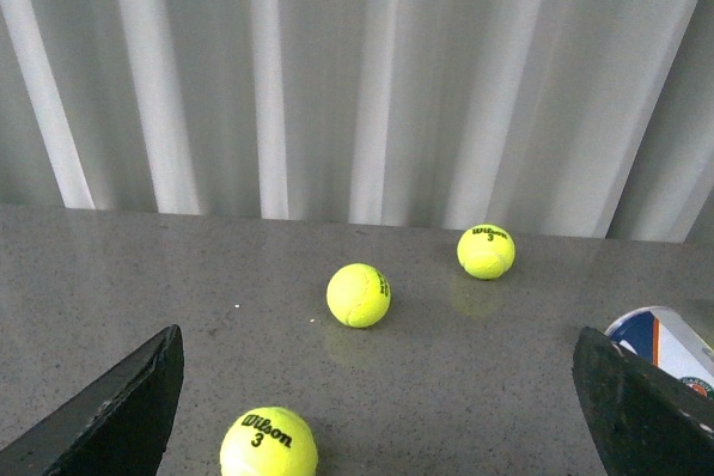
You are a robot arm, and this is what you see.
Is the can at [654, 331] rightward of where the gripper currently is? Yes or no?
yes
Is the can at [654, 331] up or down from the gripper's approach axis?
In the gripper frame, the vertical direction toward the can at [654, 331] is down.
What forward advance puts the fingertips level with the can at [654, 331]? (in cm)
Measured along the approach axis, the fingertips are short of the can at [654, 331] by 20.3 cm.
